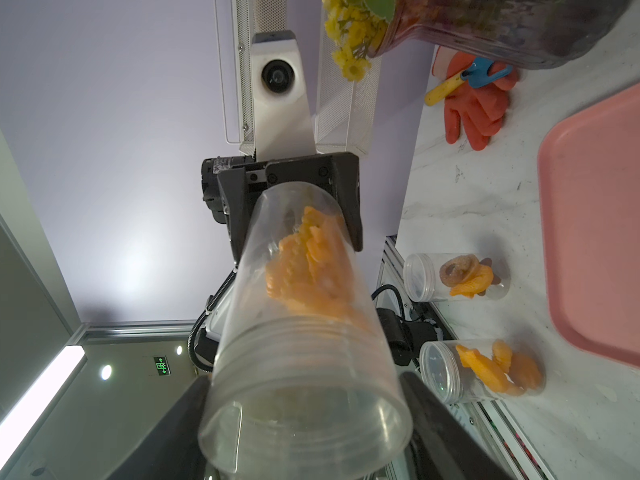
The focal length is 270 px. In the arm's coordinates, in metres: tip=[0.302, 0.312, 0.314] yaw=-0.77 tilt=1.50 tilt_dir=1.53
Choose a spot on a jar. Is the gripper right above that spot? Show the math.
Jar: pixel (531, 34)
Where the gripper would land: right of the picture
Offset right in the picture ≈ -0.044 m
Offset up in the picture ≈ 0.276 m
Picture right, in the arm's axes = (cos(yaw), sin(yaw)) = (cos(-0.77), sin(-0.77)) = (0.718, -0.696)
Picture up, in the arm's axes = (-sin(yaw), cos(yaw)) = (0.696, 0.718)
Move = offset right · picture right + offset up · picture up = -0.044 · (0.718, -0.696) + 0.276 · (0.696, 0.718) = (0.161, 0.229) m
Target = tip + move = (0.302, 0.312) + (0.161, 0.229) = (0.463, 0.541) m
Distance to move = √(0.161² + 0.229²) = 0.280 m
Lined up (within 0.02 m)? 0.280 ≥ 0.02, so no
